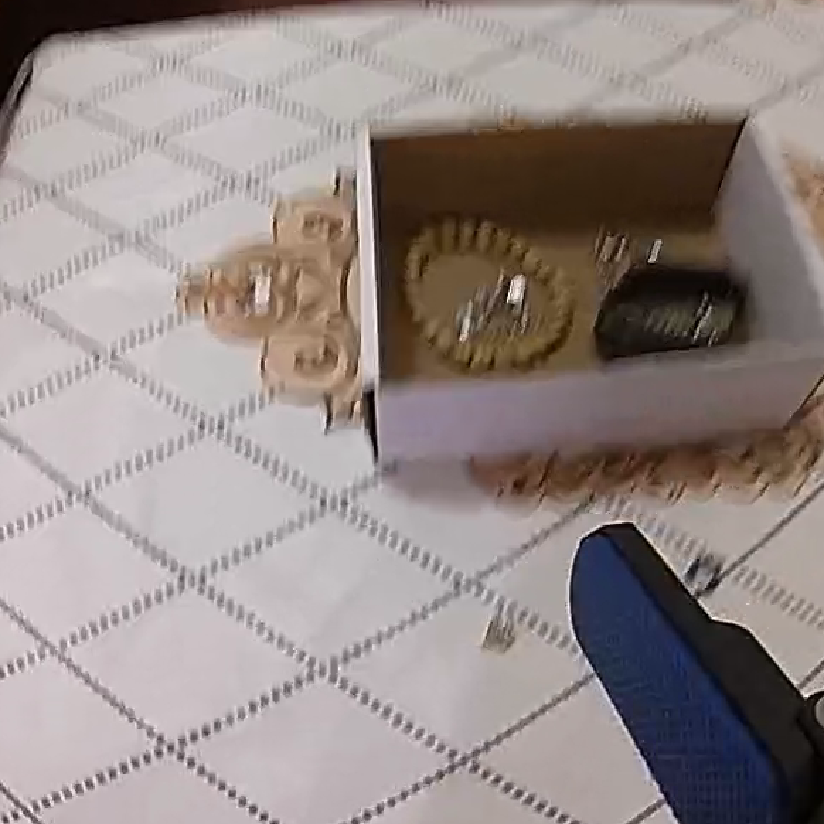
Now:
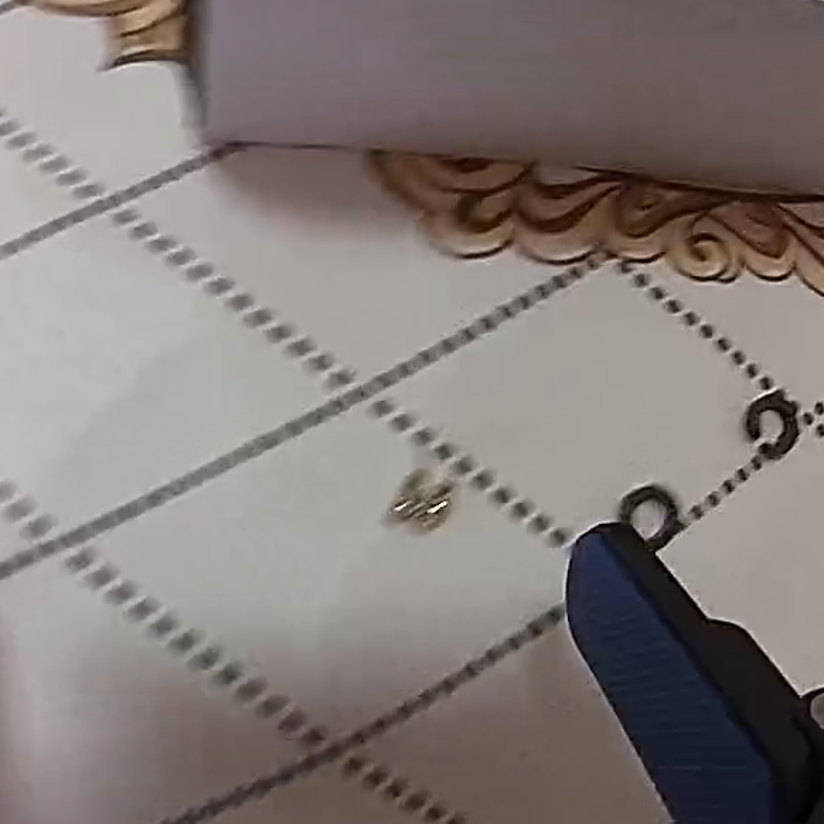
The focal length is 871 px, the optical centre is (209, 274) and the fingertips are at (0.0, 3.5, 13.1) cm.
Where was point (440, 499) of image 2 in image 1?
[509, 633]
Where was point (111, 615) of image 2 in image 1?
[349, 703]
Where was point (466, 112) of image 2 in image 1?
[512, 439]
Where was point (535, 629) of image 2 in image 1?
[572, 690]
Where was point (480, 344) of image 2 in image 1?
[532, 552]
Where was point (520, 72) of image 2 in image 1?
[532, 421]
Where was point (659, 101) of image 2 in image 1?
[610, 418]
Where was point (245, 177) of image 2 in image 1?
[402, 483]
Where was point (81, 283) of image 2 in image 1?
[322, 542]
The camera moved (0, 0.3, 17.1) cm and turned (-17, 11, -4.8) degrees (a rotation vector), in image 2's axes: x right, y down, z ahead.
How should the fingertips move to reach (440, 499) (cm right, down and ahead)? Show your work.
Match in image 1: (509, 633)
Lens distortion: too large to triangulate
Depth ~ 15.6 cm
Right of the camera ~ 4.3 cm
Down from the camera ~ 4.2 cm
From the fingertips = (right, down, depth) - fingertips = (4.3, 4.2, 15.6) - (0.0, 3.5, 13.1) = (4.3, 0.7, 2.5) cm
Between the fingers? no
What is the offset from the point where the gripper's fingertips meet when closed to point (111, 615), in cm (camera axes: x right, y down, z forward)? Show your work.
Match in image 1: (349, 703)
Lens distortion: too large to triangulate
Depth ~ 14.8 cm
Right of the camera ~ -1.8 cm
Down from the camera ~ 6.1 cm
From the fingertips = (right, down, depth) - fingertips = (-1.8, 6.1, 14.8) - (0.0, 3.5, 13.1) = (-1.8, 2.6, 1.7) cm
Between the fingers? no
